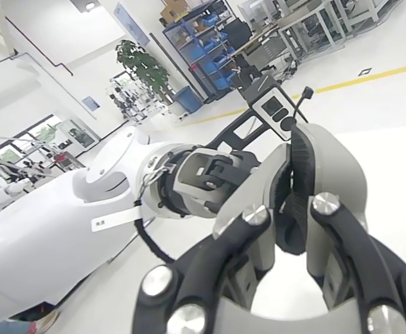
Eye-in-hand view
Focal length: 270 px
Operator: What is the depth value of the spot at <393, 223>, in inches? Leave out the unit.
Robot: 12.8
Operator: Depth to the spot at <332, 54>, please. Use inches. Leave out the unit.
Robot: 120.2
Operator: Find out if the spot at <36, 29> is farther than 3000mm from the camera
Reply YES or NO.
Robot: YES.
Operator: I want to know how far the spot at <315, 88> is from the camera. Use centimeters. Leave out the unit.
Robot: 259.9
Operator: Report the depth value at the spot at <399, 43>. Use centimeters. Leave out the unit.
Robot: 203.6
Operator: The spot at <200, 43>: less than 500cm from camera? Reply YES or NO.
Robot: YES.
